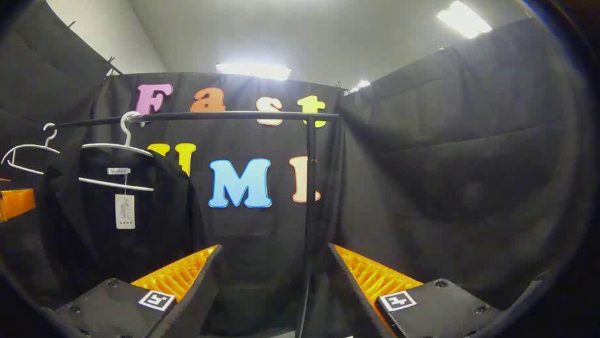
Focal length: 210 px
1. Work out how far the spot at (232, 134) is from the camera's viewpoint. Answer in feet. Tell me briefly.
Somewhere near 3.9 feet.
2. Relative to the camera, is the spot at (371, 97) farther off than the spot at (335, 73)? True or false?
False.
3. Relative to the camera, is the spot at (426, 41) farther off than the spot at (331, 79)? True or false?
False.
